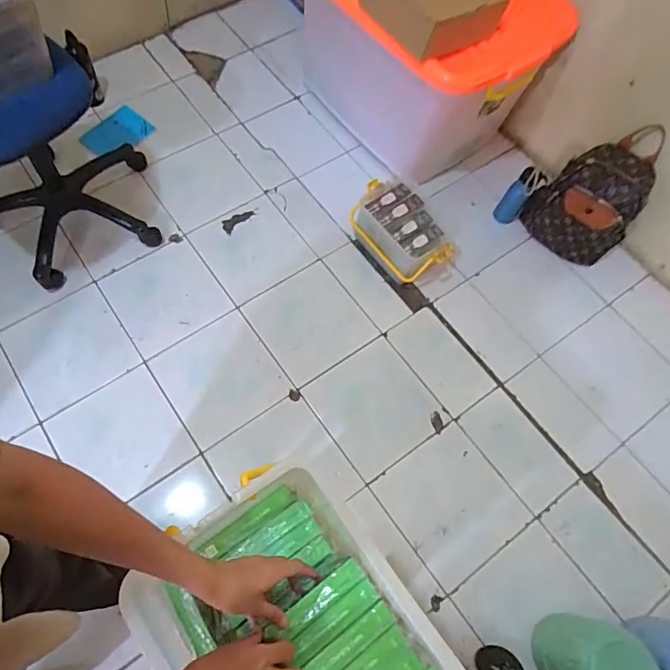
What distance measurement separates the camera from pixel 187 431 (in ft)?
3.765

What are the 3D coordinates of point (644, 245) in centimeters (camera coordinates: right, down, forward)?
(90.4, -26.7, 156.1)

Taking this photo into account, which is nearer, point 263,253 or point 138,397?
point 138,397

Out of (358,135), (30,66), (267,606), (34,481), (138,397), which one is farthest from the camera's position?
(358,135)

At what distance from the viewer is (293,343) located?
128.1cm

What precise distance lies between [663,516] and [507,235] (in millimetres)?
834

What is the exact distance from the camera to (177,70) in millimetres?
1446

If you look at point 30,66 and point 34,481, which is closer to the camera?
point 34,481

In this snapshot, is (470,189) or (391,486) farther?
(470,189)

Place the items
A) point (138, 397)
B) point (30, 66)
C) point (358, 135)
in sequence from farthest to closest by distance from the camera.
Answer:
point (358, 135), point (138, 397), point (30, 66)

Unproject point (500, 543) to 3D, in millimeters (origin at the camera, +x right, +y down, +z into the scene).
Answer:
(371, 487, 1162)

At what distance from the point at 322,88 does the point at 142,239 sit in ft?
2.588

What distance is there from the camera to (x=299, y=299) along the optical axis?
1.331m

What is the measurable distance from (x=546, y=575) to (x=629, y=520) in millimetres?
263

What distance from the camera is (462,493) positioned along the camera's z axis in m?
1.204

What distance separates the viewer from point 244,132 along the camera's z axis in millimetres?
1502

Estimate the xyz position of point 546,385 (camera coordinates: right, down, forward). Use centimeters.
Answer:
(53.9, 13.4, 133.3)

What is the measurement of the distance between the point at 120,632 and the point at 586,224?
1.557 meters

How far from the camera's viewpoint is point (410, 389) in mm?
1300

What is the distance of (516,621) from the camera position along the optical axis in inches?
43.00

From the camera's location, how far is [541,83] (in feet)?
4.944

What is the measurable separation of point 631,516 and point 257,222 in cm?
122.4

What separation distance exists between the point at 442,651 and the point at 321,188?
1.249 m
